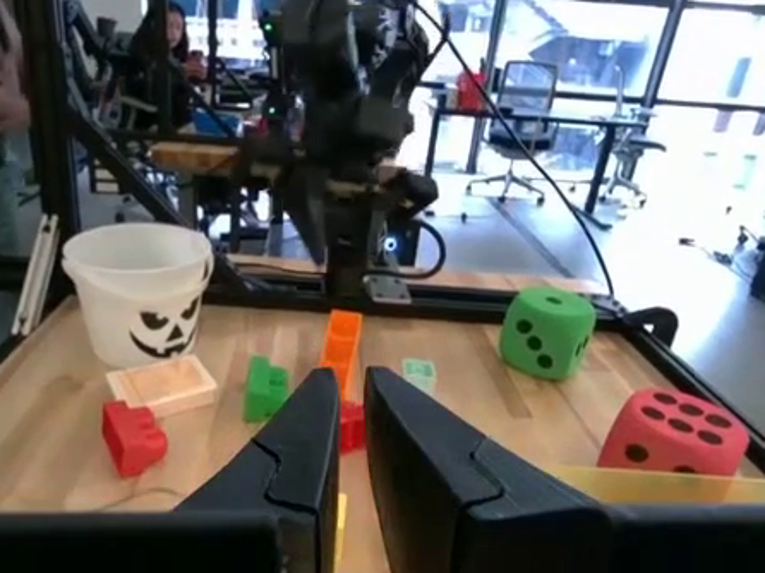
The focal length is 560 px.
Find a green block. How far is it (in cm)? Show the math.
Pixel: (548, 325)
Edge pixels: (533, 374), (560, 291)
Apparent size = √((560 − 533)² + (374 − 291)²) = 87 px
True size ≈ 10.1 cm
Distance from the camera = focal length × true size / apparent size = 560 × 10.1 / 87 = 65.0 cm
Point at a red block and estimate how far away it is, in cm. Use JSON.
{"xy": [674, 434], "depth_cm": 40.3}
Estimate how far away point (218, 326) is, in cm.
67.8
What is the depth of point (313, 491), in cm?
6.3
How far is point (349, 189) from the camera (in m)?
0.504
